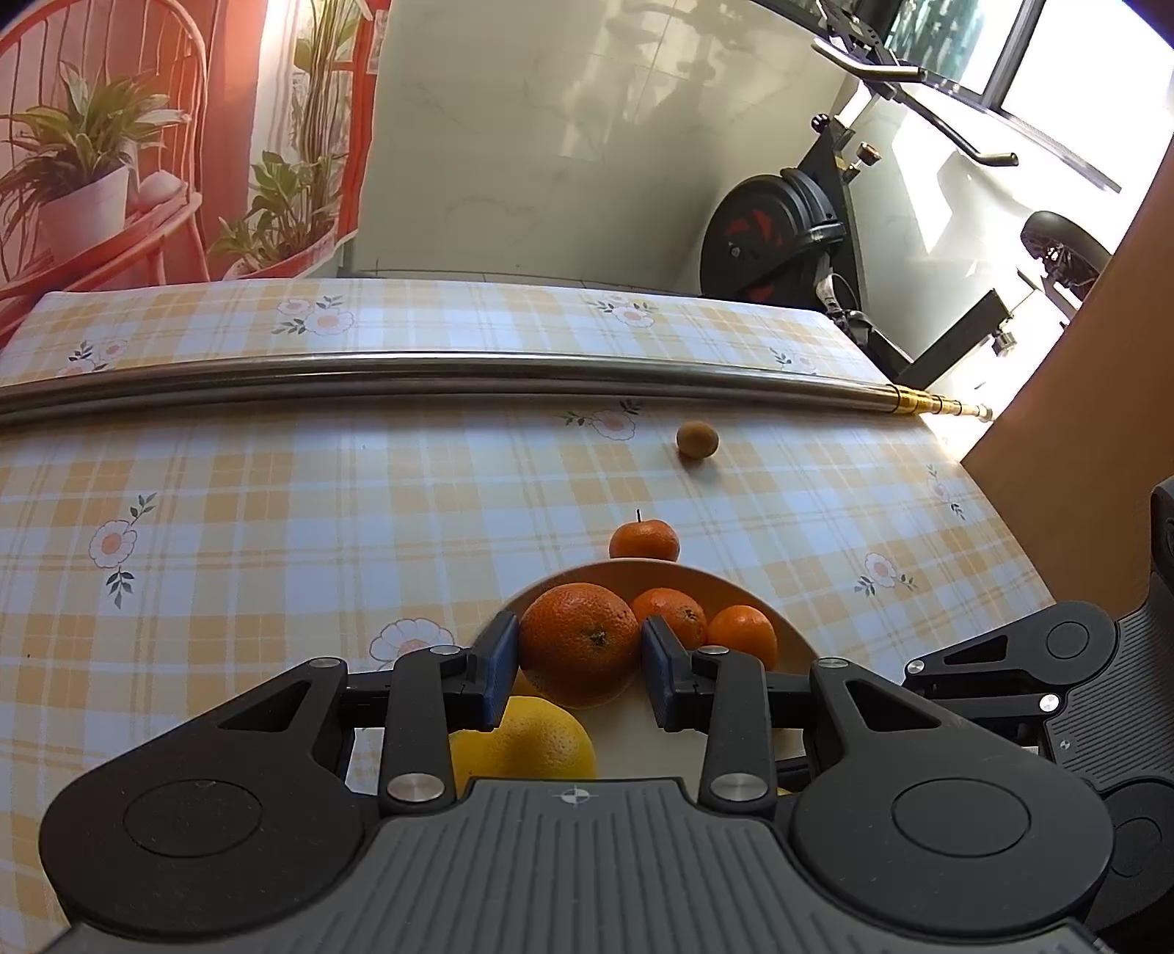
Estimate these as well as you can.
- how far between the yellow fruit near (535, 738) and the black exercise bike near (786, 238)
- 1.287 m.
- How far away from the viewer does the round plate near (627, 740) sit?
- 0.228 m.
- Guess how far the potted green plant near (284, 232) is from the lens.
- 0.817 m.
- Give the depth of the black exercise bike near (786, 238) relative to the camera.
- 1.130 m.
